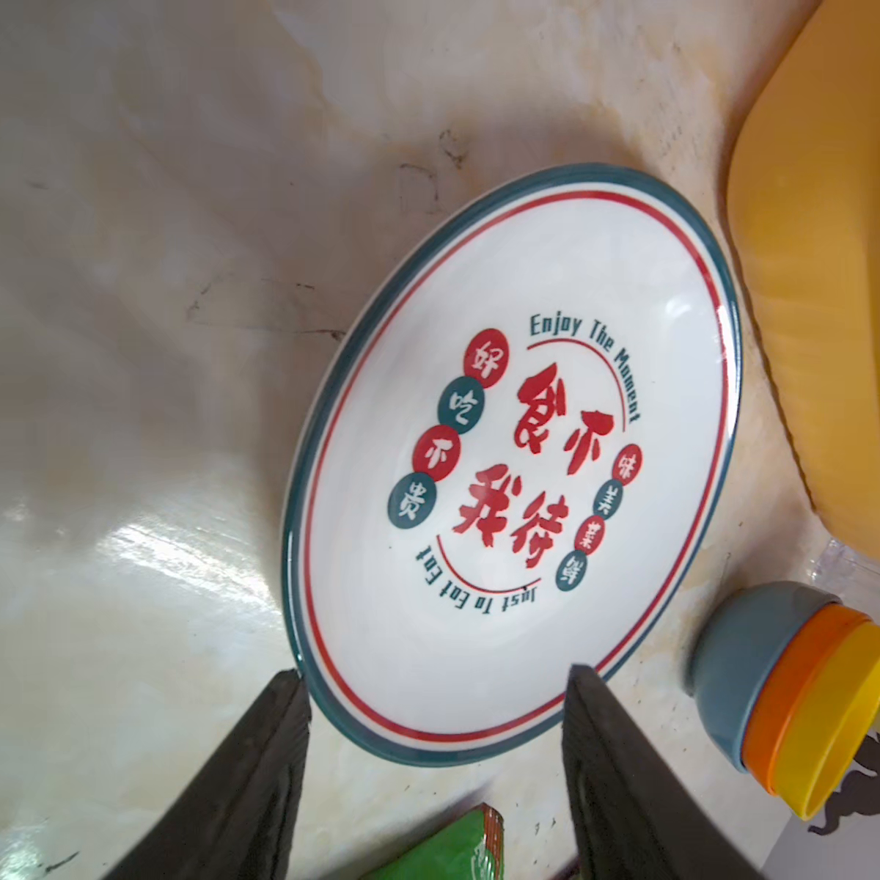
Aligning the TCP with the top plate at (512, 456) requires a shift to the right.
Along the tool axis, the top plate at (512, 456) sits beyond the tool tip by 0.088 m.
